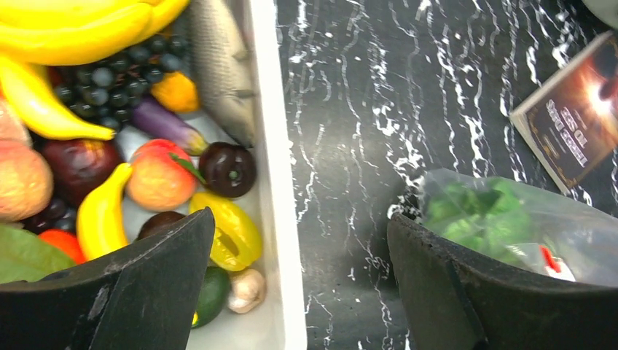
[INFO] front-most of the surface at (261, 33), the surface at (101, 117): the surface at (261, 33)
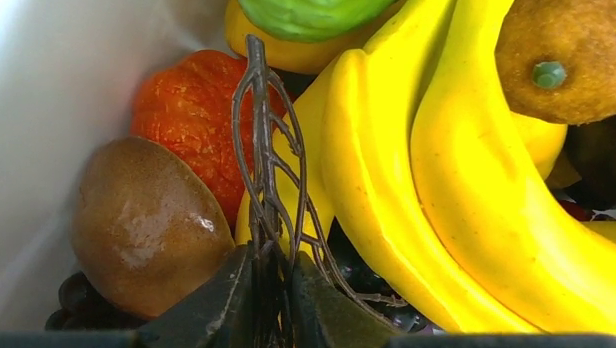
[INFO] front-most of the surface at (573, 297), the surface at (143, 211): the surface at (573, 297)
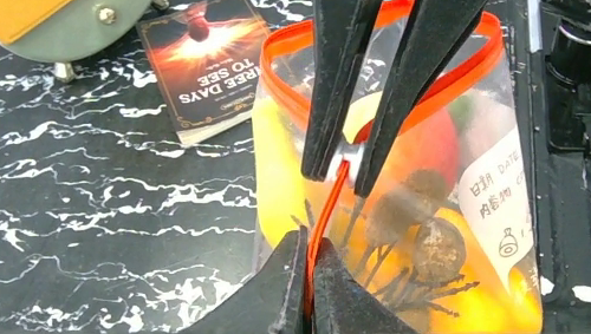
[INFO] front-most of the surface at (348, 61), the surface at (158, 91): the surface at (348, 61)
